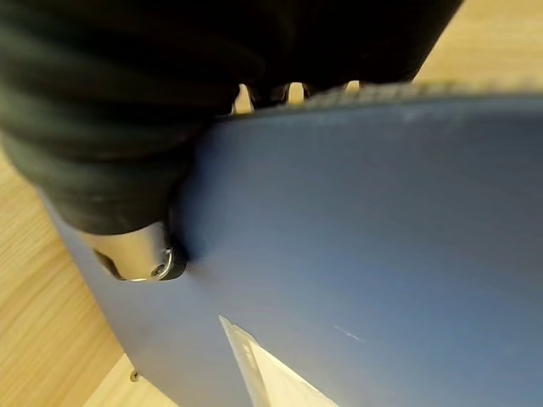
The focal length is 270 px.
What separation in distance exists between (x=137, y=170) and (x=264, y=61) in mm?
42

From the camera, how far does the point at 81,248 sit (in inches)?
7.06

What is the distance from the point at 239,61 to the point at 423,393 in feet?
0.32

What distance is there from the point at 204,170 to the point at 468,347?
7.7 cm

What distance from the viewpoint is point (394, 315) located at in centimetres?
6.4

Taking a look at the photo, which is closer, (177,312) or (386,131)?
(386,131)

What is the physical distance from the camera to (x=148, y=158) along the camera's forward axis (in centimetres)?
6.7

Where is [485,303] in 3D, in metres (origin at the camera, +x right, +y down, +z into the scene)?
(0.044, 0.017, 0.052)

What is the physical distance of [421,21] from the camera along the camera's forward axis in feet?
0.20

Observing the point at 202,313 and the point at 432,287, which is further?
the point at 202,313

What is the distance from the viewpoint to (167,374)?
20.3 cm

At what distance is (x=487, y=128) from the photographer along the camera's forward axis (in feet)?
0.13

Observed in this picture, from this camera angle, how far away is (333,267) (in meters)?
0.07

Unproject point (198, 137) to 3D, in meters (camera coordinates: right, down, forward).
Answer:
(-0.016, -0.021, 0.071)

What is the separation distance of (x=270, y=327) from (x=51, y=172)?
0.08m

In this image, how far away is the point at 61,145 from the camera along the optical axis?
0.186ft

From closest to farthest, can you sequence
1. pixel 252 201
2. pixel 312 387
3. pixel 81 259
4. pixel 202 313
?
pixel 252 201 → pixel 312 387 → pixel 202 313 → pixel 81 259

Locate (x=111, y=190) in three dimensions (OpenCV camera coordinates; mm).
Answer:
(-37, -7, 67)

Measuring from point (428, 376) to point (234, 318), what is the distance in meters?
0.06

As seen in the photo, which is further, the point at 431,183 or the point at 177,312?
the point at 177,312

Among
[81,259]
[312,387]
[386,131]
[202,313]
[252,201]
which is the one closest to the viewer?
[386,131]

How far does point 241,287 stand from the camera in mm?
93
